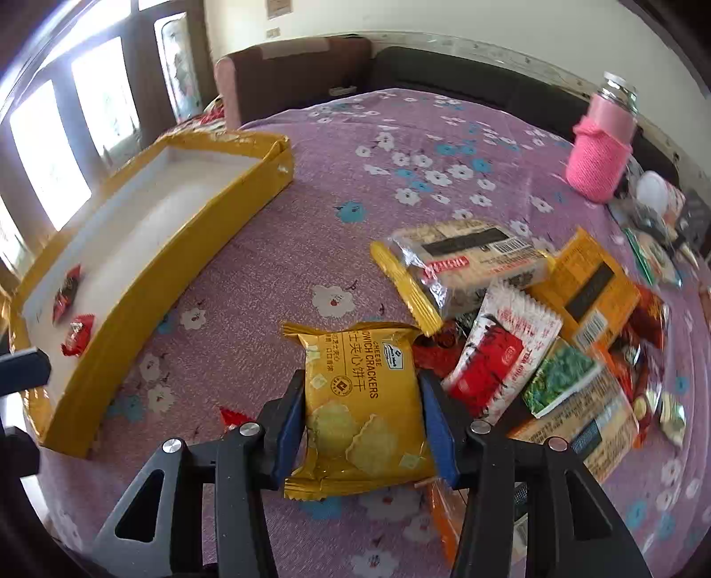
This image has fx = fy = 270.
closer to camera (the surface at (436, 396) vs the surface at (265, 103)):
The surface at (436, 396)
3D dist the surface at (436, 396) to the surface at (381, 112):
44.7 centimeters
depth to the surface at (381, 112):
36.9 centimeters
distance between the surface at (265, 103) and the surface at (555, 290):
139.2 centimeters
